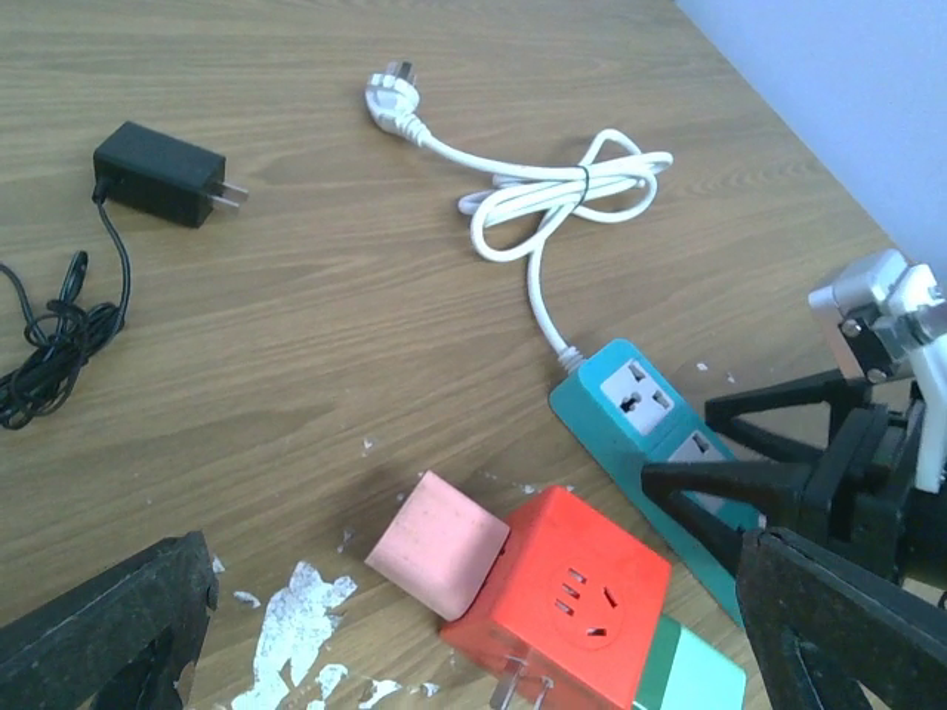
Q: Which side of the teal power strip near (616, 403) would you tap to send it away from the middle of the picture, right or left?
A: left
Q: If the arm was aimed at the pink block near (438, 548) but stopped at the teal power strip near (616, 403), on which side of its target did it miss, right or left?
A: right
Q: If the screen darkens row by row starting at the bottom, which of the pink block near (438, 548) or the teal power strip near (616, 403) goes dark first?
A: the pink block
